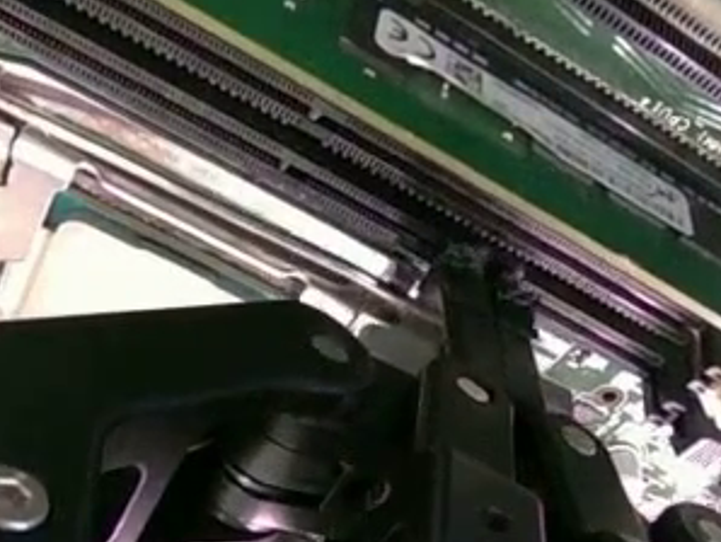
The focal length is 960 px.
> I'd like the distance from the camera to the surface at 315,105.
Somewhere near 137 millimeters.
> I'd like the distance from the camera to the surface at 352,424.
Somewhere near 112 millimeters.
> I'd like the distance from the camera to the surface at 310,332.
Somewhere near 117 millimeters.
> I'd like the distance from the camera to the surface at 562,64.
Somewhere near 133 millimeters.
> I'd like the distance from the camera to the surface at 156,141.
Somewhere near 148 millimeters.
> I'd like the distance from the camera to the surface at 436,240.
Somewhere near 152 millimeters.
